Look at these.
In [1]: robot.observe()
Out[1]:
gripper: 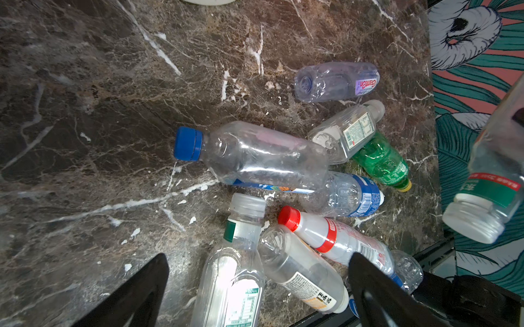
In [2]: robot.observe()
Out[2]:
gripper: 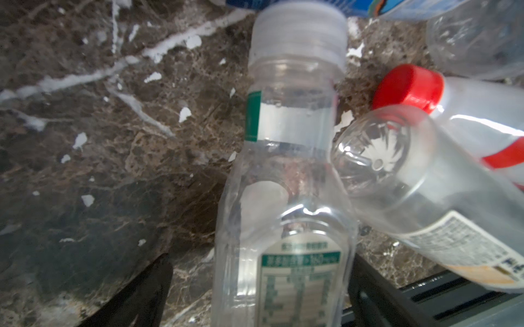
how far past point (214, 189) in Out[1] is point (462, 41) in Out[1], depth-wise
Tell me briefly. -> 13.6 inches farther.
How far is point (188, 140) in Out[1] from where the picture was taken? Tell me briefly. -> About 6.7 inches from the camera.
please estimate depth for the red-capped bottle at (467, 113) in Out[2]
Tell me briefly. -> Close to 3.8 inches.
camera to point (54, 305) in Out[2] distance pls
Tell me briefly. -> About 4.3 inches from the camera.
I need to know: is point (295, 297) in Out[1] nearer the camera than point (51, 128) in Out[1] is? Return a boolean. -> False
